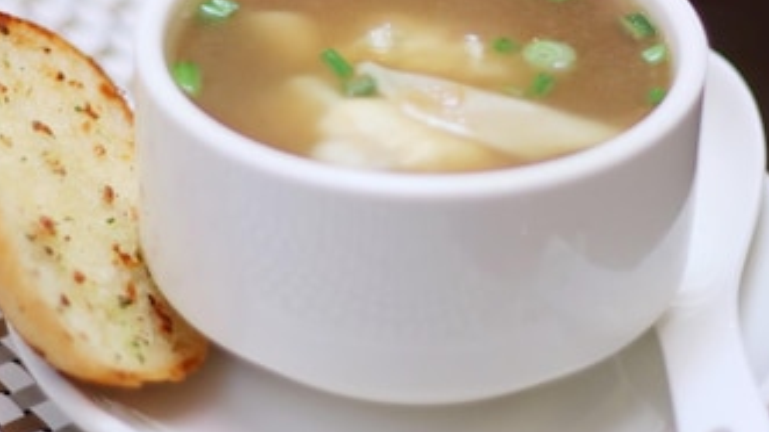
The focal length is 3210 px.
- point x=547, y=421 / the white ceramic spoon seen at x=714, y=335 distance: 37 millimeters
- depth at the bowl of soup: 605 millimeters
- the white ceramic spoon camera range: 620 millimeters
